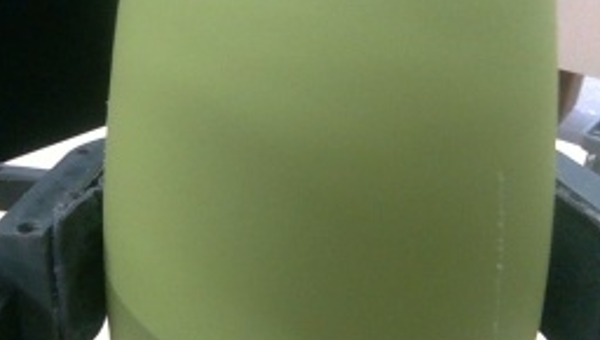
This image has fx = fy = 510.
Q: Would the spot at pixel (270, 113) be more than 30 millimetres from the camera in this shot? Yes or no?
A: Yes.
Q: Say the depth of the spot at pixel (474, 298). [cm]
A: Somewhere near 6.4 centimetres.
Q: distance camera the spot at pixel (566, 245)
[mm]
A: It's about 82 millimetres away.
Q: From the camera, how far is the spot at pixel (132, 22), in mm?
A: I'd say 63 millimetres.
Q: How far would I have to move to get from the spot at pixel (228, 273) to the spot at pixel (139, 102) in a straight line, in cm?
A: It's about 2.4 centimetres.
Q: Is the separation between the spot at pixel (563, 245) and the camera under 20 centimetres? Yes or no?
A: Yes.
